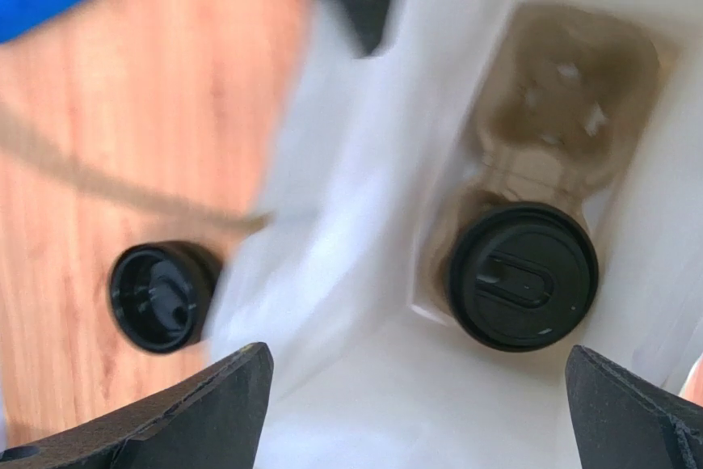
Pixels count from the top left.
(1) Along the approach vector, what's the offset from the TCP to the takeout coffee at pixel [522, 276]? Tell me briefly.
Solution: 0.113 metres ahead.
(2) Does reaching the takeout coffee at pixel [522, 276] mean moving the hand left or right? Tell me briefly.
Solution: Right, that's it.
